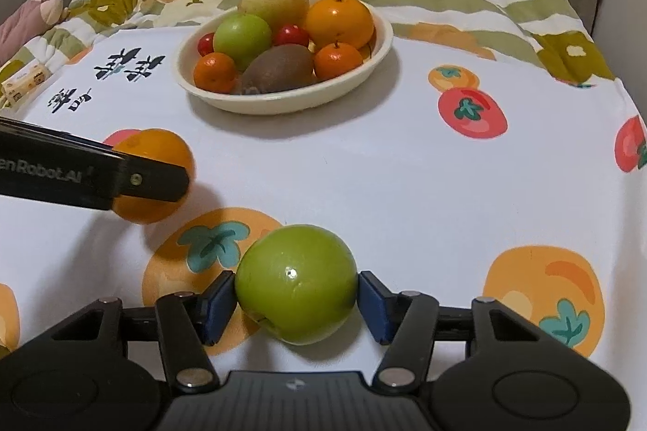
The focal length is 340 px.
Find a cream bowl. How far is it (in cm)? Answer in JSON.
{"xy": [280, 107], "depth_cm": 23.9}
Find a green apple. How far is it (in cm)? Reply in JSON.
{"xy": [296, 282], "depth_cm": 11.8}
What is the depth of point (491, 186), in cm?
19.9
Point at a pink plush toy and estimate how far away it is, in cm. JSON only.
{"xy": [22, 29], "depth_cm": 80.3}
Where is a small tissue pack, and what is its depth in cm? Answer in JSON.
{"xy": [24, 82], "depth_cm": 74.0}
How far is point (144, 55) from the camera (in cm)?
38.2
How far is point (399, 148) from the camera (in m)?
0.23
